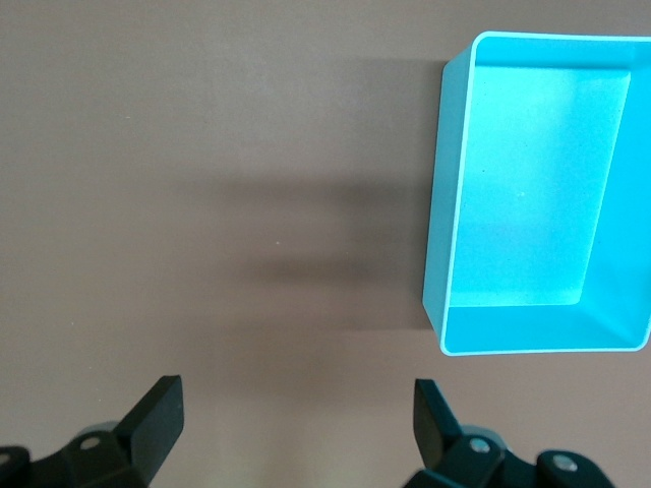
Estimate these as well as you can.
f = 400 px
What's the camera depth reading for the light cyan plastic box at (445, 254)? 42.3 cm
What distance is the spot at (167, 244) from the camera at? 47.3 cm
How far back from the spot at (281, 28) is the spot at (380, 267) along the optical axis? 8.4 cm
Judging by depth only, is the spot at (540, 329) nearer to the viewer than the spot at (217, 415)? yes
